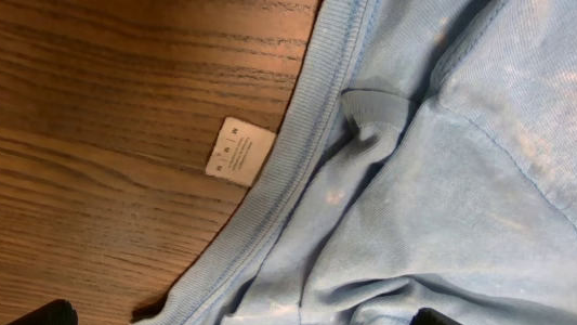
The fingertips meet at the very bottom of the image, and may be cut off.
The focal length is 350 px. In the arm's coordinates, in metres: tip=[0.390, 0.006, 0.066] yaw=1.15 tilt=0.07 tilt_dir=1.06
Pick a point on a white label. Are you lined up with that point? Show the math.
White label: pixel (245, 140)
Spot straight below the gripper: (232, 198)
Gap right in the image ≈ 0.005 m
Gap up in the image ≈ 0.028 m
Image right, in the arm's axes = (cos(yaw), sin(yaw)) = (cos(1.15), sin(1.15)) = (0.408, 0.913)
Image up, in the arm's axes = (-sin(yaw), cos(yaw)) = (-0.913, 0.408)
Move = gap right × image right + gap up × image up = 0.005 × (0.408, 0.913) + 0.028 × (-0.913, 0.408) = (-0.024, 0.016) m
Goal = tip + move = (0.390, 0.006) + (-0.024, 0.016) = (0.366, 0.022) m
Distance to move = √((-0.024)² + 0.016²) = 0.029 m
Lined up (within 0.02 m)? 0.029 ≥ 0.02, so no
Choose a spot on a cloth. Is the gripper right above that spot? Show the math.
Cloth: pixel (415, 207)
Spot straight below the gripper: (232, 198)
Gap right in the image ≈ 0.086 m
Gap up in the image ≈ -0.005 m
Image right, in the arm's axes = (cos(yaw), sin(yaw)) = (cos(1.15), sin(1.15)) = (0.408, 0.913)
Image up, in the arm's axes = (-sin(yaw), cos(yaw)) = (-0.913, 0.408)
Move = gap right × image right + gap up × image up = 0.086 × (0.408, 0.913) + (-0.005) × (-0.913, 0.408) = (0.040, 0.076) m
Goal = tip + move = (0.390, 0.006) + (0.040, 0.076) = (0.430, 0.082) m
Distance to move = √(0.040² + 0.076²) = 0.086 m
Lined up (within 0.02 m)? 0.086 ≥ 0.02, so no
